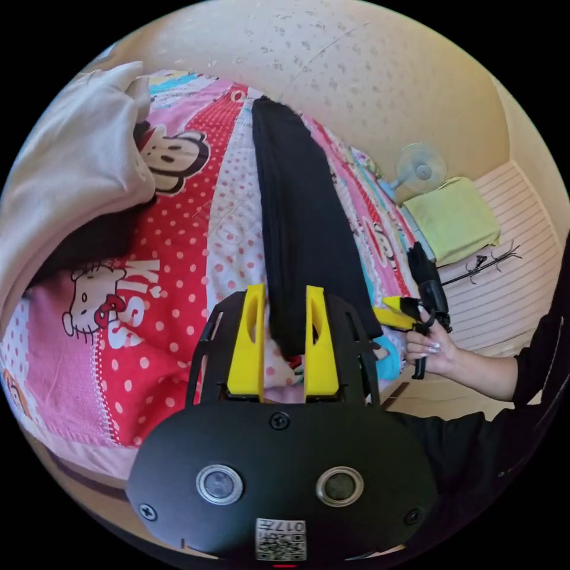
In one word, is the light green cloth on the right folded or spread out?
Folded
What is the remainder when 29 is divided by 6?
The remainder is 5.
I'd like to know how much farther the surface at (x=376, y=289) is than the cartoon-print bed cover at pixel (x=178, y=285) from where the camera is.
0.194 m
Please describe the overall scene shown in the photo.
The photo shows a bedroom seen through a fisheye lens, with a bed covered in a colourful cartoon-print cover. A black garment and a pale one lie on the bed, and a gripper with yellow jaws is in the foreground. On the right, a person's hand holds another black and yellow device, with a fan and a green cloth in the background.
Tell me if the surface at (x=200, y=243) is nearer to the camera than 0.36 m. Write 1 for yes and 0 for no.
1
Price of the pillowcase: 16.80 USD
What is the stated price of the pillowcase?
16.80 USD
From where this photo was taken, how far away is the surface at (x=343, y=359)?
0.073 m
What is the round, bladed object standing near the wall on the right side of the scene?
It is an electric fan.
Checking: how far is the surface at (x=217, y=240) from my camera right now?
0.198 m
